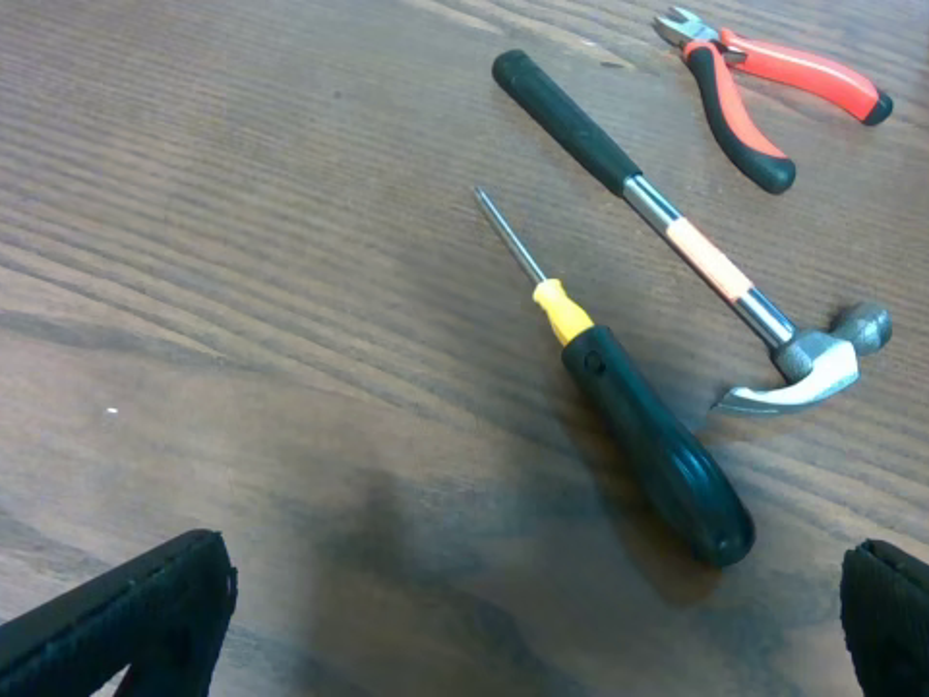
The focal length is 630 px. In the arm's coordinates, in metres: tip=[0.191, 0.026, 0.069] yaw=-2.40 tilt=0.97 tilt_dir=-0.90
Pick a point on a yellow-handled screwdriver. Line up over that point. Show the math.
Yellow-handled screwdriver: pixel (684, 483)
Going straight down, the gripper lands at: (505, 624)
Offset right in the image ≈ 0.047 m
Offset up in the image ≈ 0.035 m
Image right, in the arm's axes = (cos(yaw), sin(yaw)) = (cos(-2.40), sin(-2.40)) = (-0.737, -0.675)
Image up, in the arm's axes = (-sin(yaw), cos(yaw)) = (0.675, -0.737)
Move = offset right × image right + offset up × image up = 0.047 × (-0.737, -0.675) + 0.035 × (0.675, -0.737) = (-0.011, -0.058) m
Goal = tip + move = (0.191, 0.026) + (-0.011, -0.058) = (0.180, -0.032) m
Distance to move = √((-0.011)² + (-0.058)²) = 0.059 m
Lined up before moving (within 0.02 m)? 0.059 ≥ 0.02, so no
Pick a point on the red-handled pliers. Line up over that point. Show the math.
Red-handled pliers: pixel (715, 49)
Going straight down, the gripper lands at: (505, 624)
Offset right in the image ≈ 0.082 m
Offset up in the image ≈ 0.227 m
Image right, in the arm's axes = (cos(yaw), sin(yaw)) = (cos(-2.40), sin(-2.40)) = (-0.737, -0.675)
Image up, in the arm's axes = (-sin(yaw), cos(yaw)) = (0.675, -0.737)
Move = offset right × image right + offset up × image up = 0.082 × (-0.737, -0.675) + 0.227 × (0.675, -0.737) = (0.093, -0.223) m
Goal = tip + move = (0.191, 0.026) + (0.093, -0.223) = (0.284, -0.197) m
Distance to move = √(0.093² + (-0.223)²) = 0.242 m
Lined up before moving (within 0.02 m)? 0.242 ≥ 0.02, so no
